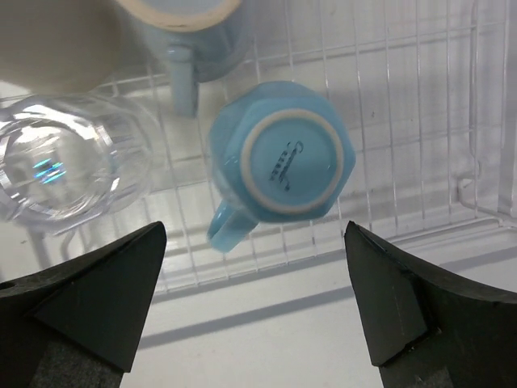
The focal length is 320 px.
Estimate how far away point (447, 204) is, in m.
0.339
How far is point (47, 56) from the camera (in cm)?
15.7
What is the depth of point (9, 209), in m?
0.152
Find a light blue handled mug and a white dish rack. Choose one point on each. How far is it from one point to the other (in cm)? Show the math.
Light blue handled mug: at (283, 151), depth ≈ 13.9 cm
White dish rack: at (415, 73), depth ≈ 30.1 cm
Difference in the image plane ≈ 16.7 cm
Depth difference = 30.1 − 13.9 = 16.2 cm
Total distance = √(difference in the image plane² + depth difference²) = √(16.7² + 16.2²) = 23.3 cm
